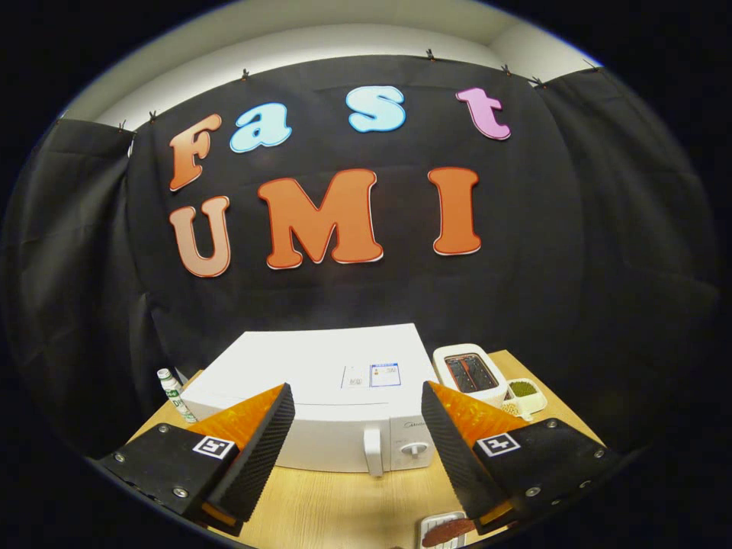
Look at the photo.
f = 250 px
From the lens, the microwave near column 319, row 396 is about 28.8 centimeters away.
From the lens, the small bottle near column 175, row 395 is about 40.4 centimeters away.
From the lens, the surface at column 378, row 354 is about 39.4 centimeters away.
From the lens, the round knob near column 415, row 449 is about 26.1 centimeters away.
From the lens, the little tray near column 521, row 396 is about 45.2 centimeters away.
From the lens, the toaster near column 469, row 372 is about 43.4 centimeters away.
